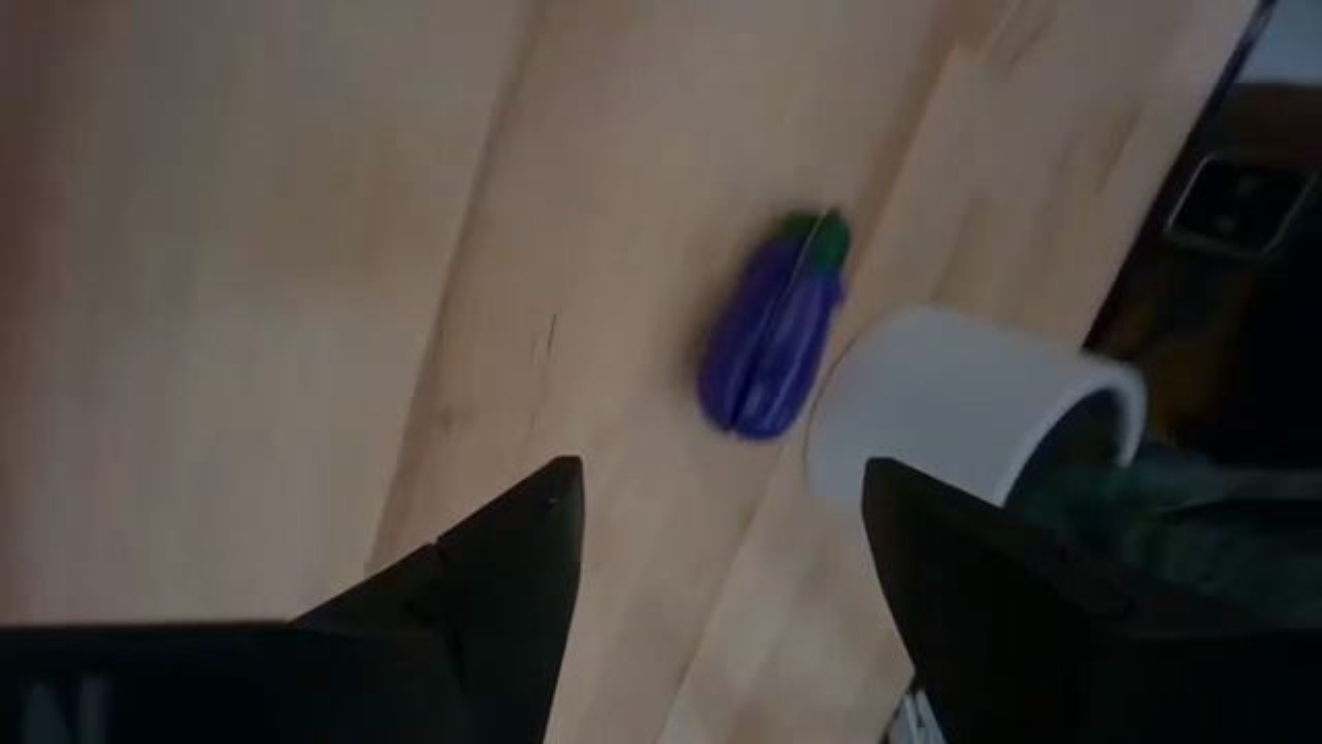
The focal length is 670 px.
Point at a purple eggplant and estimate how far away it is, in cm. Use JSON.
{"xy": [775, 339], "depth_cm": 19.1}
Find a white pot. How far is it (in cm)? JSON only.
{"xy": [961, 404], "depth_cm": 21.5}
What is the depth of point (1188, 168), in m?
0.33
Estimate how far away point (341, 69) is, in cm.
13.4
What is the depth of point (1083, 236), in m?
0.32
